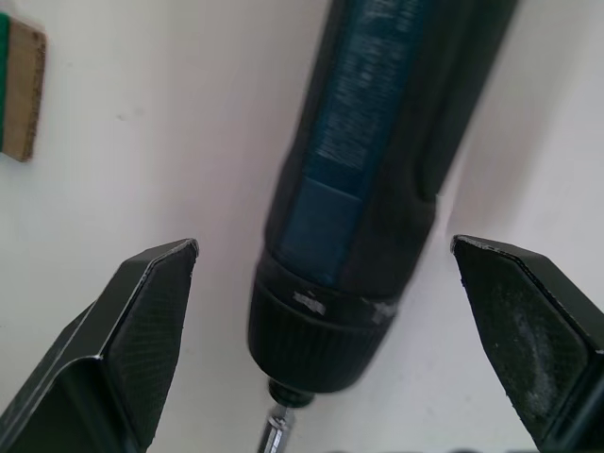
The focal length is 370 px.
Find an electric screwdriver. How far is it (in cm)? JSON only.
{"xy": [403, 65], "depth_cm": 7.3}
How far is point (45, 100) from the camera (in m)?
0.149
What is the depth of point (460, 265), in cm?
10.0
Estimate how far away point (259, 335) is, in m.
0.102
